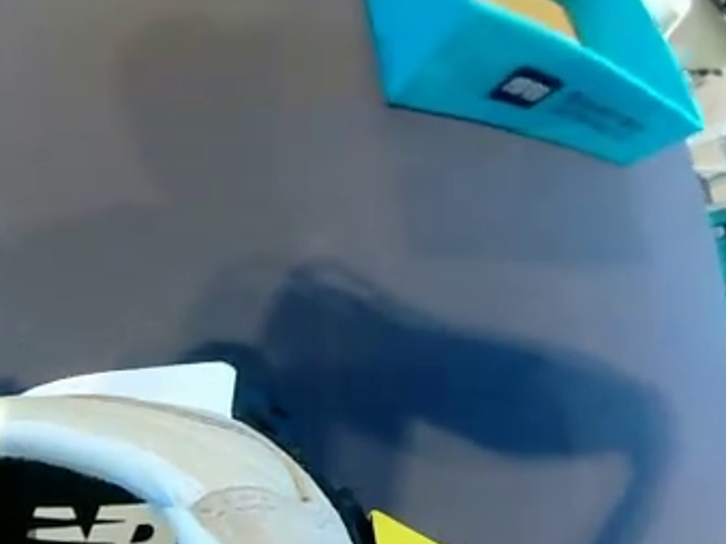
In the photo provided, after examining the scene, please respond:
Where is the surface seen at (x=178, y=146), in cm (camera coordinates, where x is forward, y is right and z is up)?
(30.0, -13.0, 9.5)

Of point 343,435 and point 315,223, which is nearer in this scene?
point 343,435

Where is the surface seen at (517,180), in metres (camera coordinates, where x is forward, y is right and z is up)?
(0.425, 0.152, 0.094)

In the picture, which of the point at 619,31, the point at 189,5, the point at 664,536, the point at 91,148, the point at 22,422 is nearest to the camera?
the point at 22,422

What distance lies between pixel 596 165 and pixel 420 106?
258mm

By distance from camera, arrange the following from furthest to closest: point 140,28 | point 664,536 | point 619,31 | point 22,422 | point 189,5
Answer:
point 619,31
point 664,536
point 189,5
point 140,28
point 22,422

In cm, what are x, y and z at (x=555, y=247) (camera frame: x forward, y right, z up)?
(42.5, 19.3, 3.0)

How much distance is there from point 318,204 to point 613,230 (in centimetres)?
36.3

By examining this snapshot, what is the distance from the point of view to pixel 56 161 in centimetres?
26.1

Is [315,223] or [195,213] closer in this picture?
[195,213]

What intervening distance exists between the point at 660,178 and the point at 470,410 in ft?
1.685

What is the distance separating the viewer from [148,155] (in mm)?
290

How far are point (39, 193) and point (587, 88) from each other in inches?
17.79

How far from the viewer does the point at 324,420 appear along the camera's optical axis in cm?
29.3

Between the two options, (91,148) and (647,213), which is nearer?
(91,148)

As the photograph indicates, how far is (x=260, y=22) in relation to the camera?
0.356 meters

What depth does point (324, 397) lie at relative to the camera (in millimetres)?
298

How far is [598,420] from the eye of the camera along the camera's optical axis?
40.2cm

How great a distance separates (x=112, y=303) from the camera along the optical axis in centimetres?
25.7

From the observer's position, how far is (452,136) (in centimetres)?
40.4

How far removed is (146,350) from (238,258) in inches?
3.42

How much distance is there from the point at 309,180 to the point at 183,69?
0.141 meters

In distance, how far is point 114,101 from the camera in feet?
0.945
